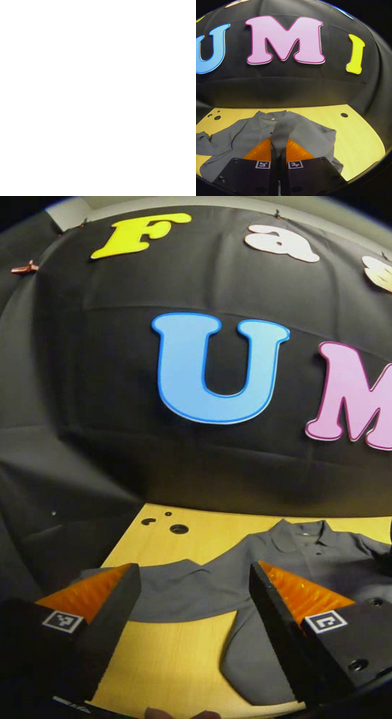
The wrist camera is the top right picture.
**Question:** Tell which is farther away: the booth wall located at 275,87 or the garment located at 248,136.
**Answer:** the booth wall

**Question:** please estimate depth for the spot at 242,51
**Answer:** 29.6 cm

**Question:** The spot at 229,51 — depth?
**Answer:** 27.4 cm

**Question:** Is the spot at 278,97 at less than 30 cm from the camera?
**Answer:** no

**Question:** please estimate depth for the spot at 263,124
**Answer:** 41.1 cm

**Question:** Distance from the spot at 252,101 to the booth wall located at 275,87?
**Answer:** 18.6 cm

